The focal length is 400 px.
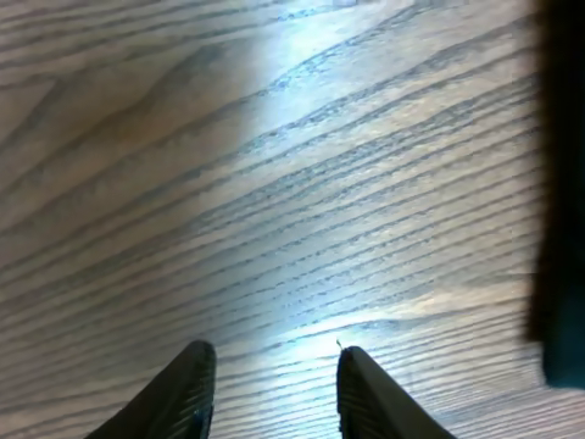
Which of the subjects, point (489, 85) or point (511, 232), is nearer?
point (489, 85)

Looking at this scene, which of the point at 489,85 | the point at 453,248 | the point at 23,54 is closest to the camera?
the point at 23,54

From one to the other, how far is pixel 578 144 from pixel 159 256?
6.95 inches

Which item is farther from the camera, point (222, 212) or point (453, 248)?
point (453, 248)

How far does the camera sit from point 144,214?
147mm

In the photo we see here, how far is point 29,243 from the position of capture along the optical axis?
0.471 ft

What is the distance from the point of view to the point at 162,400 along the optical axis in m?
0.063

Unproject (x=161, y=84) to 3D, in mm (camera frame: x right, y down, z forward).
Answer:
(-45, -46, 134)

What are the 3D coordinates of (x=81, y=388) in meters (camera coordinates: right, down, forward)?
(-0.091, 0.073, 0.166)

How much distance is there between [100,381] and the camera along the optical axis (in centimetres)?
16.7

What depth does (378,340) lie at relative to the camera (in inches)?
7.22

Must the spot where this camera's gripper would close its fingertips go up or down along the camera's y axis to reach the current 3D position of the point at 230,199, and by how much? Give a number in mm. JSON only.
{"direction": "up", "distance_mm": 42}

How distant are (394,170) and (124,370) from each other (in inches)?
5.54

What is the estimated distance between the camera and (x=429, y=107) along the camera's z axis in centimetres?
15.2

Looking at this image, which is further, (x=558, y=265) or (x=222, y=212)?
(x=558, y=265)

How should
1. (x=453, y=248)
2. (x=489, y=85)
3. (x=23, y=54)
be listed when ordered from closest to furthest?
(x=23, y=54) < (x=489, y=85) < (x=453, y=248)

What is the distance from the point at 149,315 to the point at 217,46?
0.352 ft

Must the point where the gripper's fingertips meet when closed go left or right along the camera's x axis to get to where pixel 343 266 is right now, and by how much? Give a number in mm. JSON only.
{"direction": "right", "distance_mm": 25}

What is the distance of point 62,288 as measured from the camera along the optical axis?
0.151 m

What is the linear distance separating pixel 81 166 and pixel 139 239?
1.32 inches

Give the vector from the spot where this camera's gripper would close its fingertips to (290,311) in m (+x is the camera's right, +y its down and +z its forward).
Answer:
(0.003, 0.006, 0.076)

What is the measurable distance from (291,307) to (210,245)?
0.147 feet

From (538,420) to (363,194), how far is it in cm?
16.9

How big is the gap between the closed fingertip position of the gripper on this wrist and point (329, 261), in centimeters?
7.5

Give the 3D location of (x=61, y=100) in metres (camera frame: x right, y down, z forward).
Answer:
(-0.078, -0.040, 0.130)

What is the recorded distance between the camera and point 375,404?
65mm

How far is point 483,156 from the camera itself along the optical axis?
16.2 cm
